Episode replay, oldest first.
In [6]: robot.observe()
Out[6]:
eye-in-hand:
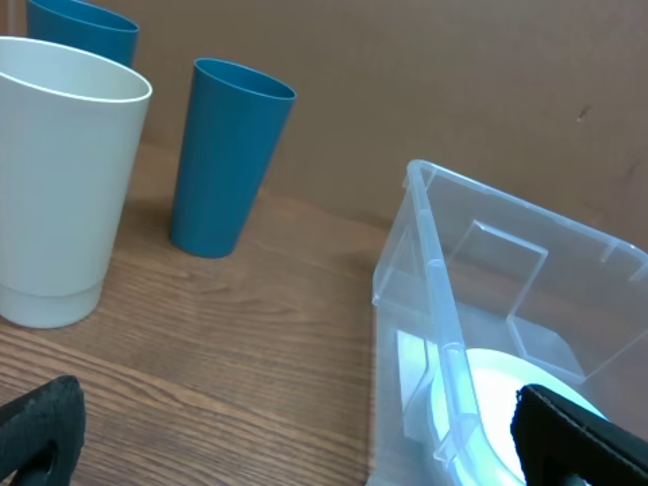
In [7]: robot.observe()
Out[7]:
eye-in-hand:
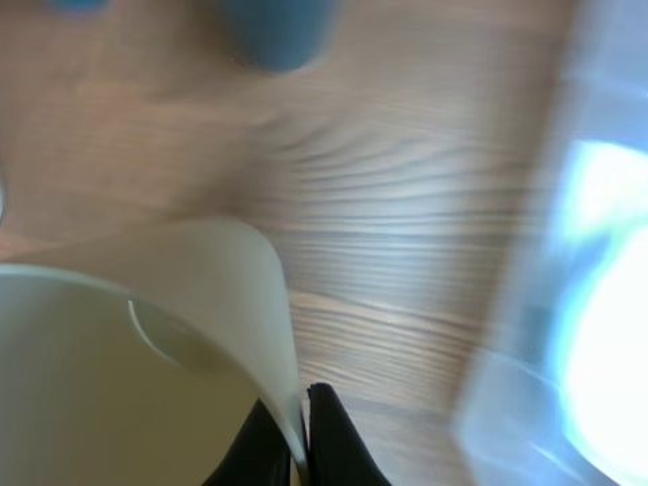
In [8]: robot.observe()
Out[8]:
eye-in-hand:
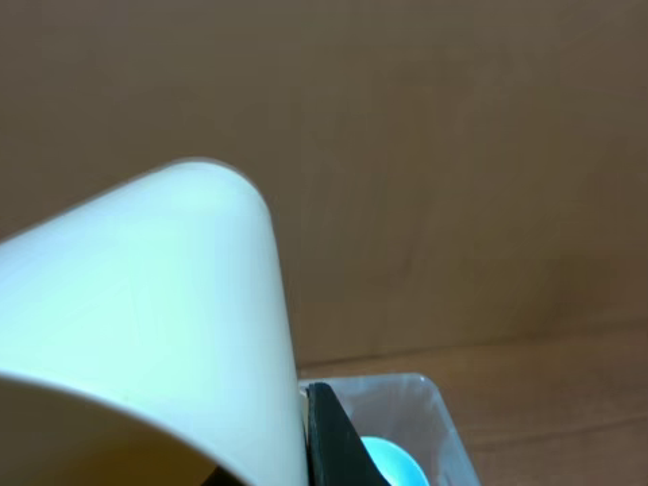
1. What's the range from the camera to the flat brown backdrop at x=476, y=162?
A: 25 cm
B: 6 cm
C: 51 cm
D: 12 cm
C
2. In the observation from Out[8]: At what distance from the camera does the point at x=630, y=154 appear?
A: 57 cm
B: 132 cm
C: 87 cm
A
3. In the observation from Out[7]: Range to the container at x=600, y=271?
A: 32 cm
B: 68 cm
A
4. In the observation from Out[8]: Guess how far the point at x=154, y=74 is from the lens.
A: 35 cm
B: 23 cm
A
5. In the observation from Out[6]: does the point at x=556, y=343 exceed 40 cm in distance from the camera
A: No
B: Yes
B
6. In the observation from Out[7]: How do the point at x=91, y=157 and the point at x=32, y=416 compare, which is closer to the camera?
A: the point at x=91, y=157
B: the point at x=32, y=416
B
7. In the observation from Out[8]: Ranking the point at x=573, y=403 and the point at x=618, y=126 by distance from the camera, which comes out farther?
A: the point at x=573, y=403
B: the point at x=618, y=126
A
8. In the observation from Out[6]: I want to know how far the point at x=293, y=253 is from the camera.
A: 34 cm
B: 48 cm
B
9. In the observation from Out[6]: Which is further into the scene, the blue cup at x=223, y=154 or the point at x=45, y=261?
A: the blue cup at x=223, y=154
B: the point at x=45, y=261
A
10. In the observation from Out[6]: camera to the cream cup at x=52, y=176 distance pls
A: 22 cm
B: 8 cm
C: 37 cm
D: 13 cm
A
